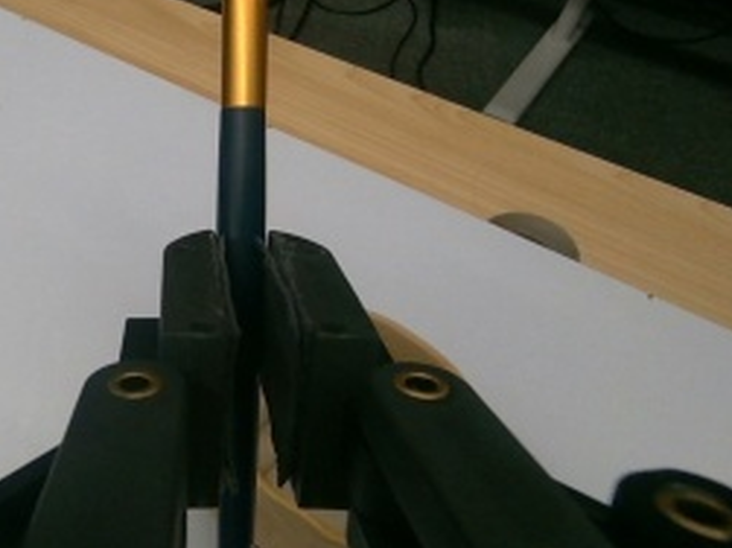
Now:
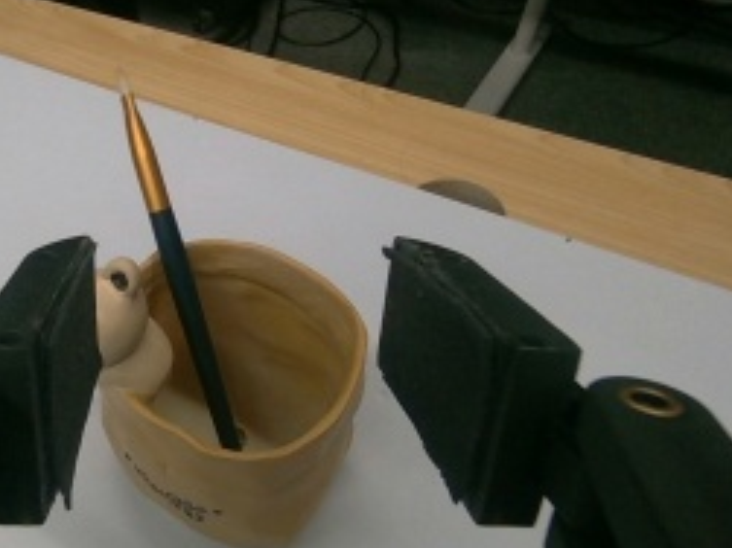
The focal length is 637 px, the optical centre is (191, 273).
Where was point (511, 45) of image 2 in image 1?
[552, 30]
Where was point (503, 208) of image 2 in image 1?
[577, 251]
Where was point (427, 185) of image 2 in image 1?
[498, 218]
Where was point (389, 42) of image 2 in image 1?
[425, 16]
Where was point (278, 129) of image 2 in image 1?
[349, 142]
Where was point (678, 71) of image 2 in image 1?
[719, 71]
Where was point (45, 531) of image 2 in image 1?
out of view
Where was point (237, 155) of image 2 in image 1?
[312, 172]
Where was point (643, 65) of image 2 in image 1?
[684, 62]
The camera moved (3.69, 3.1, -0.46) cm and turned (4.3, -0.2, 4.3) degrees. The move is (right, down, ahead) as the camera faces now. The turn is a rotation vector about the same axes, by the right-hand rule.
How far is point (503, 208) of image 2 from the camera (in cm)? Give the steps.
Same point in image 1: (577, 251)
Lens distortion: small
Corrected for the turn = (577, 251) rotated by (-4.3, 0.2, -4.3) degrees = (579, 270)
Disparity in x = 579 - 503 = 76 px
Pixels from centre = 579 - 191 = 388 px
Depth = (focal length * move right - pixels from centre * move ahead) / disparity = (637 * 3.69 - 388 * (-0.46)) / 76 = (2350.53 - (-178.48)) / 76 = 2529.01 / 76 = 33.3 cm
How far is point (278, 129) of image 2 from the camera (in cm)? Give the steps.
Same point in image 1: (349, 142)
Lens distortion: small
Corrected for the turn = (349, 142) rotated by (-4.3, 0.2, -4.3) degrees = (341, 180)
Disparity in x = 341 - 278 = 63 px
Pixels from centre = 341 - 191 = 150 px
Depth = (focal length * move right - pixels from centre * move ahead) / disparity = (637 * 3.69 - 150 * (-0.46)) / 63 = (2350.53 - (-69)) / 63 = 2419.53 / 63 = 38.4 cm
